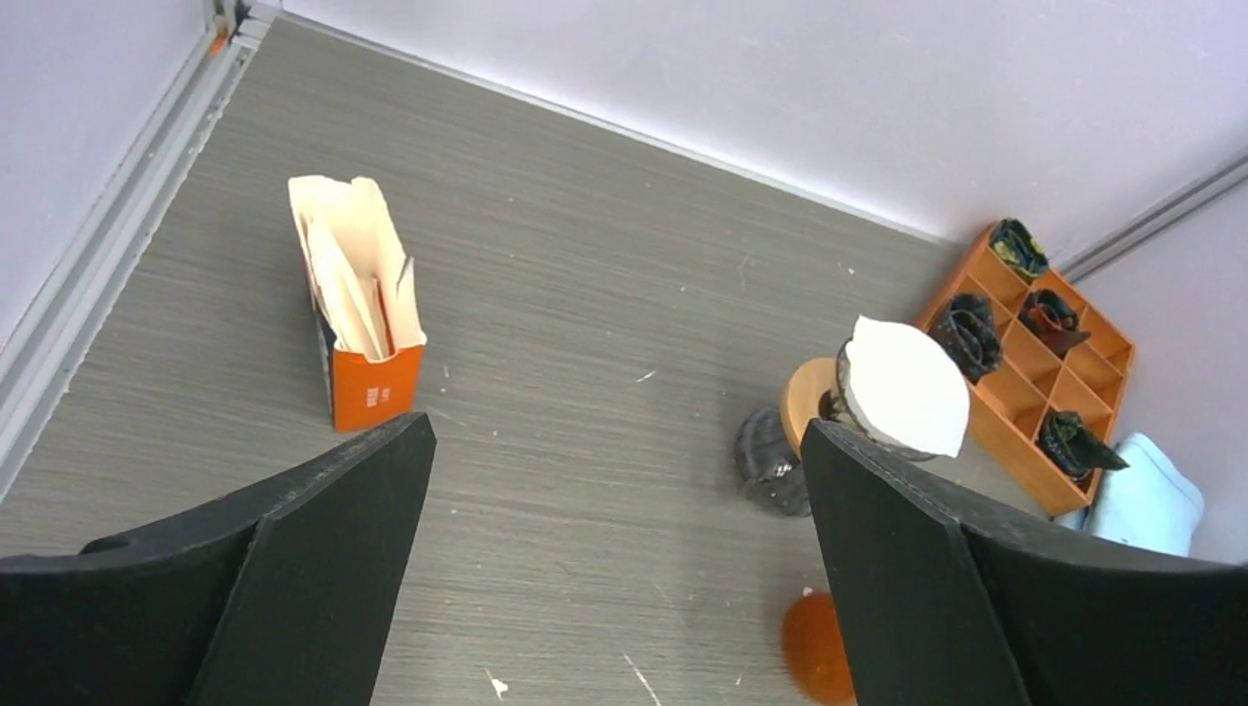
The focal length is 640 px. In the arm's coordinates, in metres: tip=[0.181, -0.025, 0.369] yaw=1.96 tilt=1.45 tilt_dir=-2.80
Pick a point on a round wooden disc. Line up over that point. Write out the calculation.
Round wooden disc: pixel (813, 381)
Spot straight below the gripper: (427, 648)
Offset right in the picture ≈ 0.271 m
Offset up in the picture ≈ 0.209 m
Picture right, in the arm's axes = (cos(yaw), sin(yaw)) = (cos(1.96), sin(1.96)) = (-0.379, 0.925)
Picture up, in the arm's axes = (-sin(yaw), cos(yaw)) = (-0.925, -0.379)
Move = offset right × picture right + offset up × picture up = 0.271 × (-0.379, 0.925) + 0.209 × (-0.925, -0.379) = (-0.296, 0.171) m
New position = tip + move = (0.181, -0.025) + (-0.296, 0.171) = (-0.115, 0.146) m
Distance to move = √((-0.296)² + 0.171²) = 0.342 m
Lined up before the move (within 0.02 m)? 0.342 ≥ 0.02, so no
